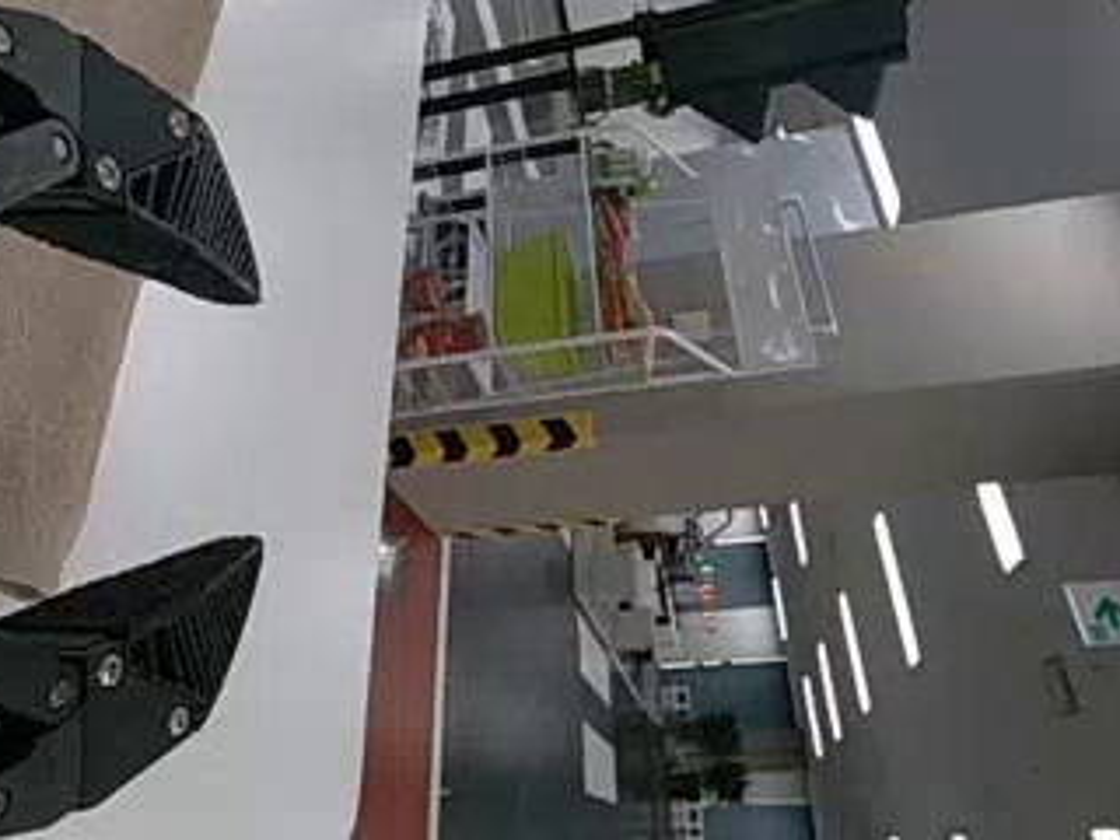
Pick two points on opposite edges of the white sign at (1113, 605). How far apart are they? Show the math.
Real size ≈ 22.9 cm
Opposite edges: (1113, 582), (1113, 645)
Apparent size = 645 - 582 = 63 px
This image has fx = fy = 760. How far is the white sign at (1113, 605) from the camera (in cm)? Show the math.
Depth = focal length × real size / apparent size = 760 × 22.9 / 63 = 276.3 cm
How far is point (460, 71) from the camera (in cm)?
239.9
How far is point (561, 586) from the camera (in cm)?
633.3
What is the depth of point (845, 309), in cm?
251.4
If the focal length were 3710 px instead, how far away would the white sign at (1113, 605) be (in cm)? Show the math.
Depth = focal length × real size / apparent size = 3710 × 22.9 / 63 = 1348.6 cm
